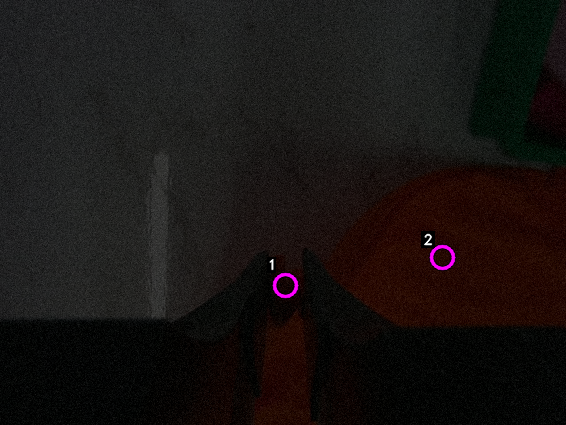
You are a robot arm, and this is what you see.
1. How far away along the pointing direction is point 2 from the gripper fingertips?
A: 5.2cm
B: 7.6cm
B: 7.6cm
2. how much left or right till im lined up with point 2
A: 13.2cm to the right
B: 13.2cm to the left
A: 13.2cm to the right
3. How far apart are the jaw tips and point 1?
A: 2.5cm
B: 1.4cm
A: 2.5cm
